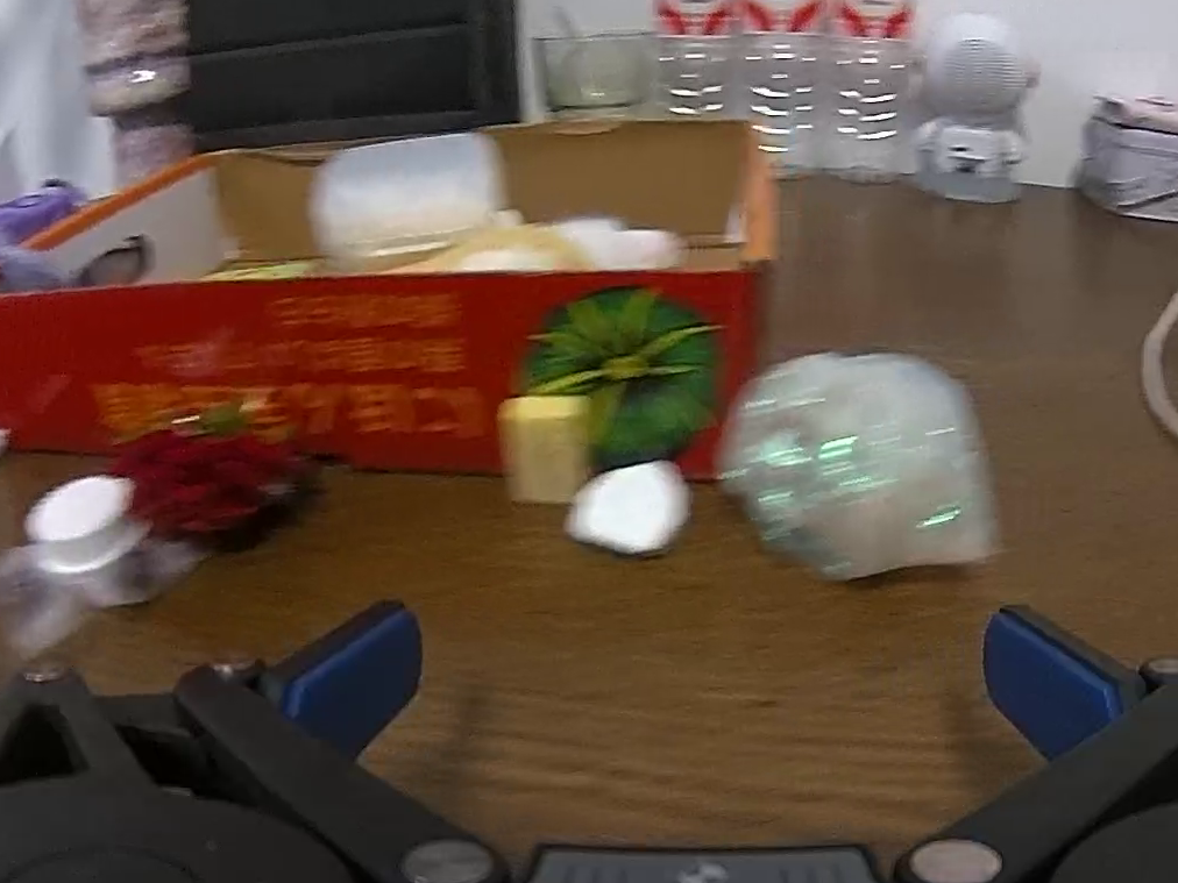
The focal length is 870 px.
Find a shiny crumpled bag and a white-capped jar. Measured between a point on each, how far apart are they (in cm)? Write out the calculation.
Shiny crumpled bag: pixel (859, 482), depth ≈ 20.5 cm
White-capped jar: pixel (80, 517), depth ≈ 21.9 cm
Difference in the image plane ≈ 23.4 cm
Depth difference = 21.9 - 20.5 = 1.4 cm
Total distance = √(difference in the image plane² + depth difference²) = √(23.4² + 1.4²) = 23.4 cm
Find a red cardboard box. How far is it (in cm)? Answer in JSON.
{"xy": [352, 369], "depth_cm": 25.2}
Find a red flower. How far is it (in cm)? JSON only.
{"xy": [206, 482], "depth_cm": 22.0}
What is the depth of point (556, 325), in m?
0.24
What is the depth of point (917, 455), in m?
0.20
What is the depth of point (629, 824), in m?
0.16
